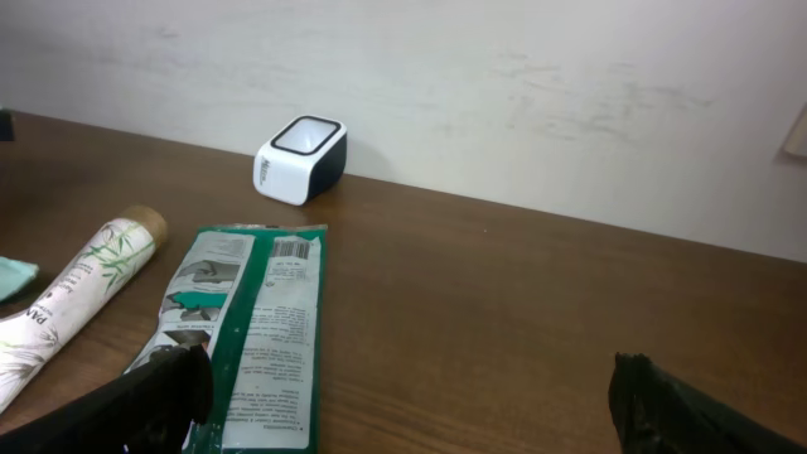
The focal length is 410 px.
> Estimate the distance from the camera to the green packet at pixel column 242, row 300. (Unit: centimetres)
33.8
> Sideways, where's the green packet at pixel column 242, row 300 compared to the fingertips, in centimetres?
13.2 to the left
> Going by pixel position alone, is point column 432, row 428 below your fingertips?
yes
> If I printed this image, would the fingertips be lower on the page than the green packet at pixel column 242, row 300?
yes
